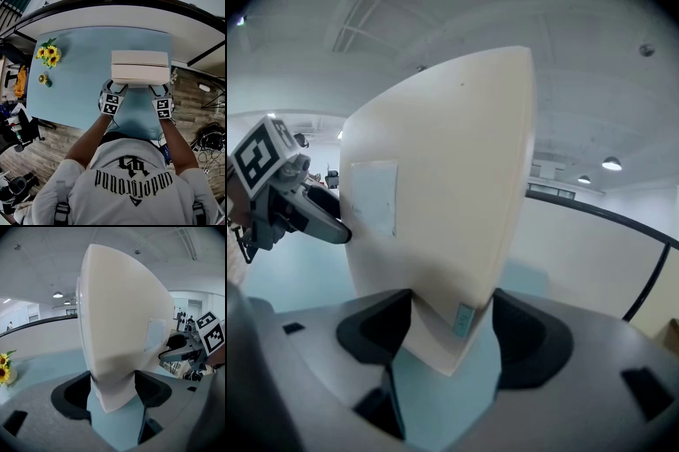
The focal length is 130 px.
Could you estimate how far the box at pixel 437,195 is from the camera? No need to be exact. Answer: around 7 centimeters
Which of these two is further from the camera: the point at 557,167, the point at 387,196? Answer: the point at 557,167
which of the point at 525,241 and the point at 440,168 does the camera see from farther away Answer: the point at 525,241
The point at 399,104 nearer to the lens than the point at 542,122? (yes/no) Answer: yes
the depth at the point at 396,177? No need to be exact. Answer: around 9 centimeters
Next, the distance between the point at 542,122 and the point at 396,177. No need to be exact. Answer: around 483 centimeters
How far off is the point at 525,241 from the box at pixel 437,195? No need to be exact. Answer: around 50 centimeters
